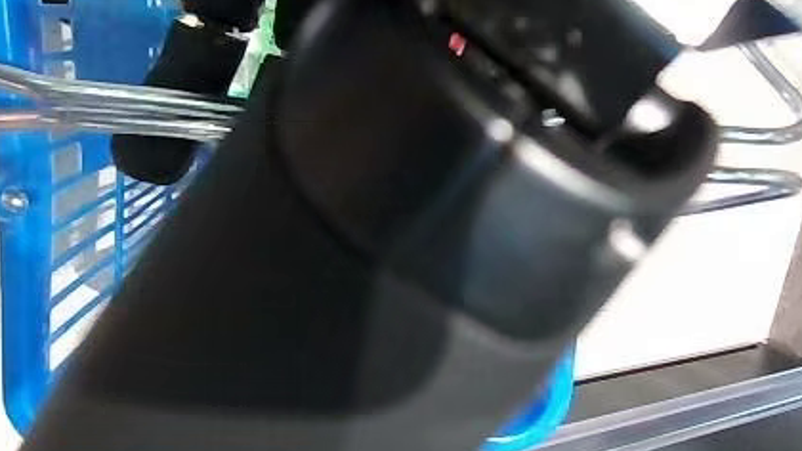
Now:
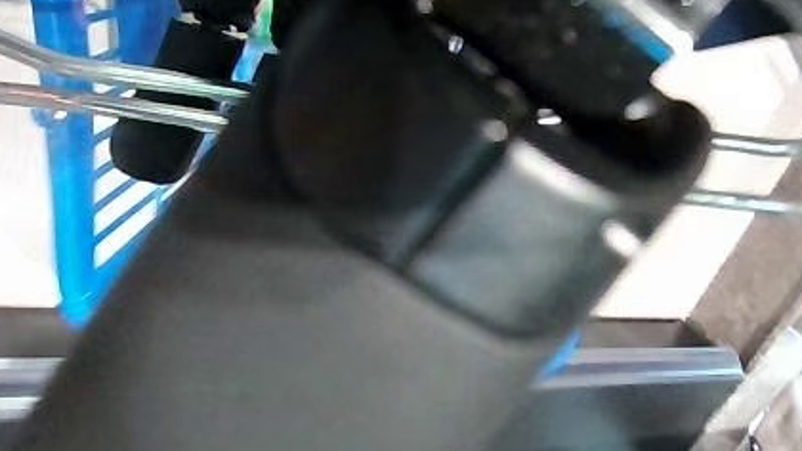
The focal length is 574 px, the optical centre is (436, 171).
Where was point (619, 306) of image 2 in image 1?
[694, 343]
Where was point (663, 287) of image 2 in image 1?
[733, 311]
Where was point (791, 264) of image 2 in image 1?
out of view
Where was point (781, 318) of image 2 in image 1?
out of view
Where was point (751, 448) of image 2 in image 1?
out of view
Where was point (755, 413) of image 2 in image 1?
out of view
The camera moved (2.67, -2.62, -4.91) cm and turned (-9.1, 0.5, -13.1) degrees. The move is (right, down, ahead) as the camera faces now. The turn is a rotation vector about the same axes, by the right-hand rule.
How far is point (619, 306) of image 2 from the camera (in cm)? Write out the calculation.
In image 1: (694, 343)
Lens distortion: small
With the camera's turn undone = (694, 343) rotated by (9.1, -0.5, 13.1) degrees = (644, 298)
Disparity in x = 644 - 619 = 25 px
Pixels from centre = 644 - 436 = 208 px
Depth = (focal length · move right - pixels from centre · move ahead) / disparity = (574 · 2.67 - 208 · (-4.91)) / 25 = (1532.58 - (-1021.28)) / 25 = 2553.86 / 25 = 102.2 cm
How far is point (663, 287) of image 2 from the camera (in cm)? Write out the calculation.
In image 1: (733, 311)
Lens distortion: small
With the camera's turn undone = (733, 311) rotated by (9.1, -0.5, 13.1) degrees = (689, 278)
Disparity in x = 689 - 663 = 26 px
Pixels from centre = 689 - 436 = 253 px
Depth = (focal length · move right - pixels from centre · move ahead) / disparity = (574 · 2.67 - 253 · (-4.91)) / 26 = (1532.58 - (-1242.23)) / 26 = 2774.81 / 26 = 106.7 cm
